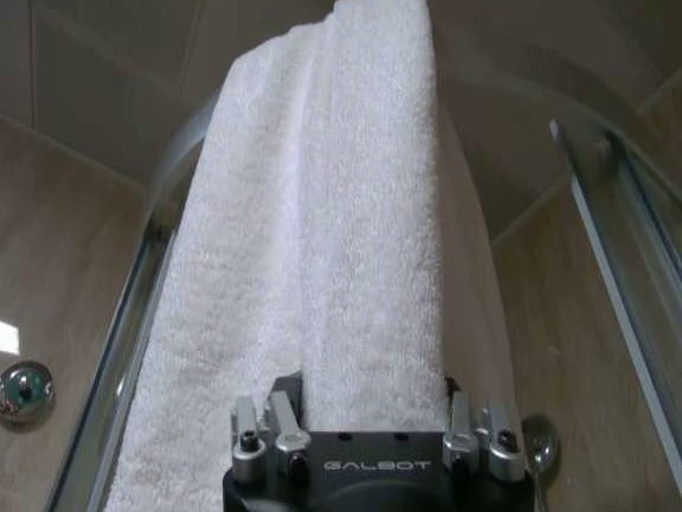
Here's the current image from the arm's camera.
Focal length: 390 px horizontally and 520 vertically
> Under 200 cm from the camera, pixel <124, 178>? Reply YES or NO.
YES
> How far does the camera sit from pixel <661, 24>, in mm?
About 759 mm from the camera.
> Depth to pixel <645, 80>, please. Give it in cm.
About 82.4 cm from the camera.
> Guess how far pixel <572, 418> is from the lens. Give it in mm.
Depth: 828 mm.
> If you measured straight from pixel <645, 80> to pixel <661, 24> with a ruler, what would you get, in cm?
Looks like 9.1 cm.
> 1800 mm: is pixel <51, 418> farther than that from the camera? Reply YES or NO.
NO
